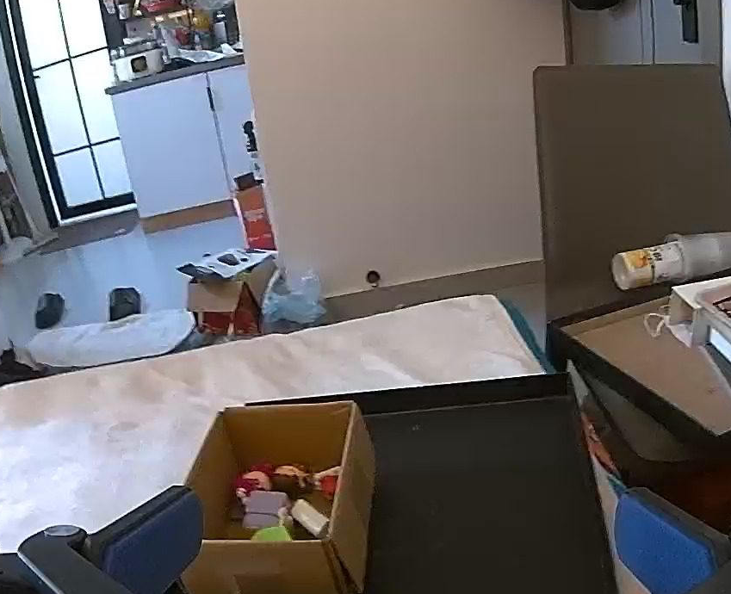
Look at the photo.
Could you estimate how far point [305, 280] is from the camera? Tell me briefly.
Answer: That's 1.89 meters.
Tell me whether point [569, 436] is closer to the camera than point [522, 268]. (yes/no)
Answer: yes
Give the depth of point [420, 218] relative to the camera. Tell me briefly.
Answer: Roughly 1.92 meters from the viewpoint.
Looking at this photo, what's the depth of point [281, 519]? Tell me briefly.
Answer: Close to 0.57 meters.
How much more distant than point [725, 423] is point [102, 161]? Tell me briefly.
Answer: I'd say 2.83 meters.
